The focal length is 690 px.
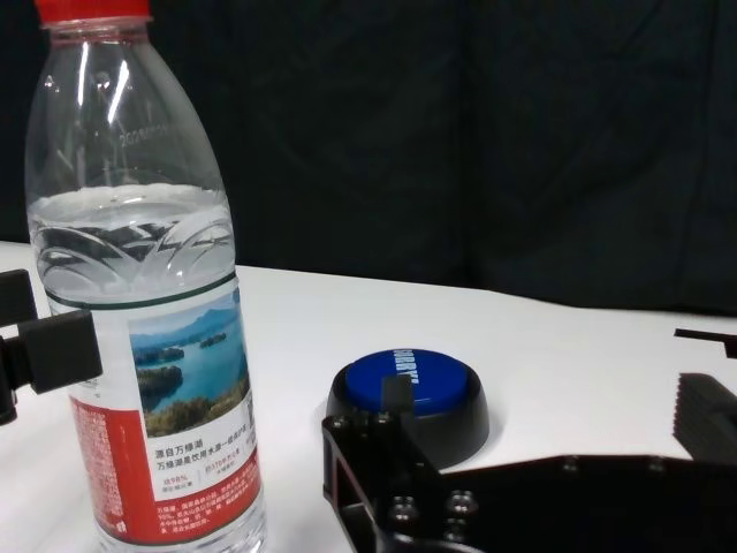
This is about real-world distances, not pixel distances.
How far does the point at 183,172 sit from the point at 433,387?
0.607 ft

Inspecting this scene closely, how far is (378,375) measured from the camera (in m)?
0.365

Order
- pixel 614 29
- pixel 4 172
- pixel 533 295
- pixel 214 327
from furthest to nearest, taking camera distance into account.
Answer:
pixel 4 172 > pixel 533 295 > pixel 614 29 > pixel 214 327

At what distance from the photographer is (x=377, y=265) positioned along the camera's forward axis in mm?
626

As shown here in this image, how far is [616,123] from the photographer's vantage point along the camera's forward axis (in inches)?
19.46

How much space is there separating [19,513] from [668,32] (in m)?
0.468

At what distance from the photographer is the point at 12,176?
2.325 feet

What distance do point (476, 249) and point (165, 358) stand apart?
0.409 meters

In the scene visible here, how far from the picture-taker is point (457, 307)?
22.01 inches

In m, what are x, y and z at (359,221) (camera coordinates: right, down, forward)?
(-0.017, -0.057, 0.612)

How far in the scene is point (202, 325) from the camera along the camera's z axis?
223 mm

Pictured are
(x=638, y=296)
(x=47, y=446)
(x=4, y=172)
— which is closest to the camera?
(x=47, y=446)

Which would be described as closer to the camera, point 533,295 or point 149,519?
point 149,519

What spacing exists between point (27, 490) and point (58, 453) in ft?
0.107

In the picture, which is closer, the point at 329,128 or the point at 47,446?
the point at 47,446

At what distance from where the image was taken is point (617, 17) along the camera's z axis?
18.52 inches

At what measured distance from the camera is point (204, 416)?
0.233 m

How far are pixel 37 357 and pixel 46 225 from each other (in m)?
0.045

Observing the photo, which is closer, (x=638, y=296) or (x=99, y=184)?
(x=99, y=184)

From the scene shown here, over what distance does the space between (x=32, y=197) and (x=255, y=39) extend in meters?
0.392

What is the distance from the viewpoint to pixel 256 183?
2.052ft

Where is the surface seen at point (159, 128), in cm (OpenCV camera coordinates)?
(-6.5, -4.7, 20.9)

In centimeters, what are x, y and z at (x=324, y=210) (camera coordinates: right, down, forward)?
(-4.9, -6.7, 61.7)
